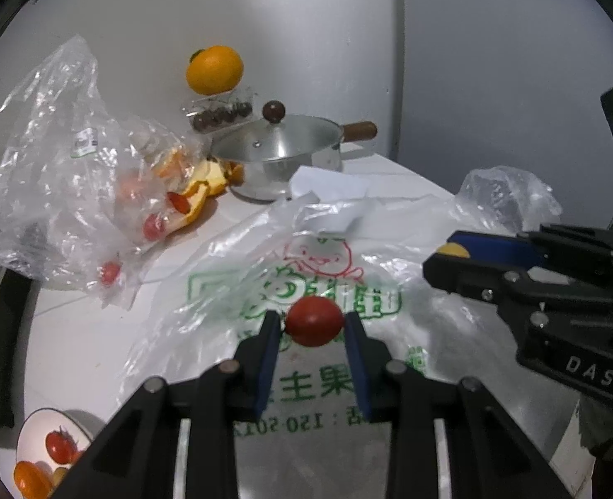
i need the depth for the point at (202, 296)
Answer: 164 mm.
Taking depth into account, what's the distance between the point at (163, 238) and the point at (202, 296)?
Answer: 130 mm.
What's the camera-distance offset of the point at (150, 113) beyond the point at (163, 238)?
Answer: 124 mm.
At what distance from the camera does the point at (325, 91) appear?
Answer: 557 mm.
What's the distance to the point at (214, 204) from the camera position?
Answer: 310 mm.
